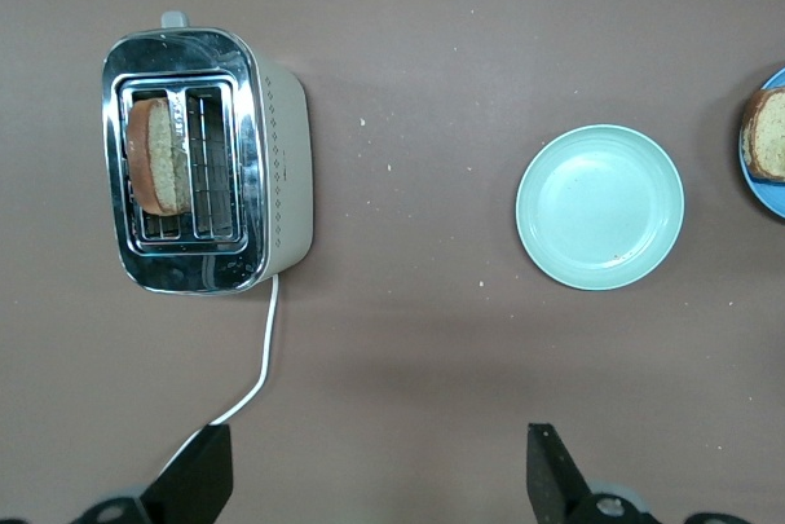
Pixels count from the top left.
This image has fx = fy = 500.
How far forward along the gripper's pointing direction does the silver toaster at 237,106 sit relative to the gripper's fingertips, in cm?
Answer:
30.3 cm
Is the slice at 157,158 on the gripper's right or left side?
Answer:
left
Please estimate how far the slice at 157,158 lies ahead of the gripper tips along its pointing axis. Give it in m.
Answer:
0.276 m
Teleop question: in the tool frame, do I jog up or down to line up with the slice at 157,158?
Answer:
up
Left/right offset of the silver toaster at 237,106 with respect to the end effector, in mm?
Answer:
left by 149 mm
